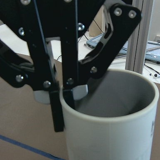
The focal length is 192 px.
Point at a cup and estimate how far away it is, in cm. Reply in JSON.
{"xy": [108, 136], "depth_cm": 13.6}
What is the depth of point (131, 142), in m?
0.141
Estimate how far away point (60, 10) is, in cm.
12.7
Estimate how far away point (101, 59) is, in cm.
14.9
